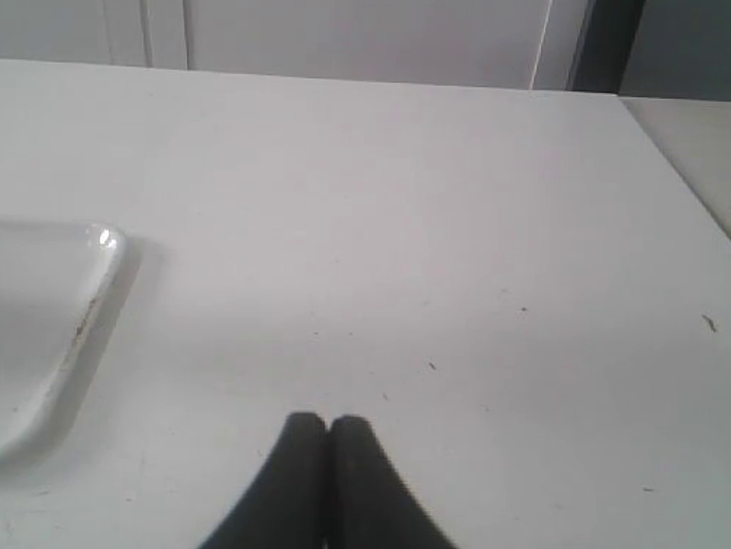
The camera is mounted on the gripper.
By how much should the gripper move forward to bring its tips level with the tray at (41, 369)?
21.7 centimetres
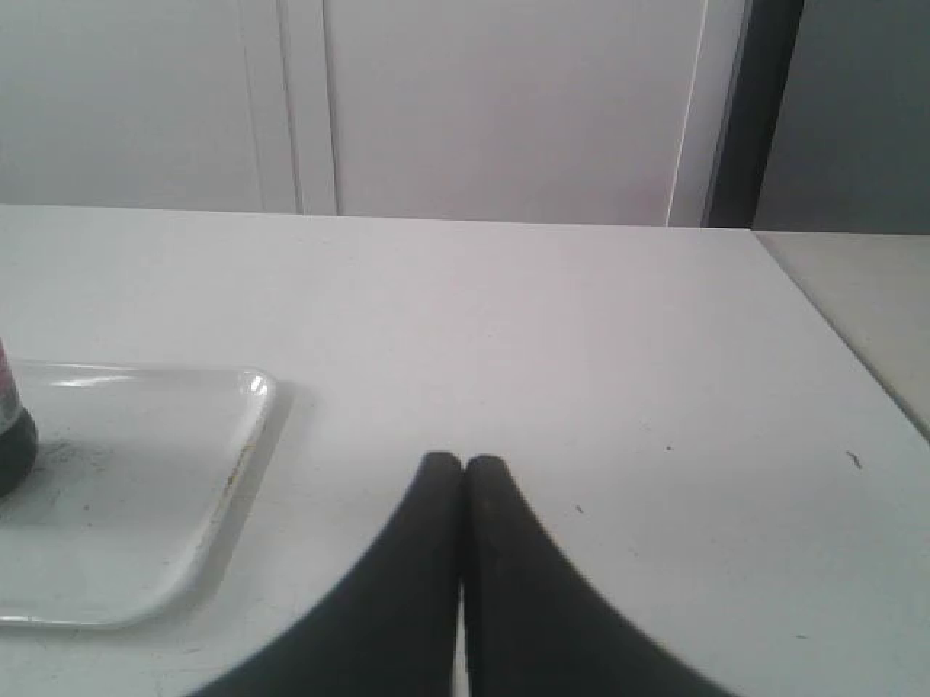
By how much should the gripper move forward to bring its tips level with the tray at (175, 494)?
22.0 centimetres
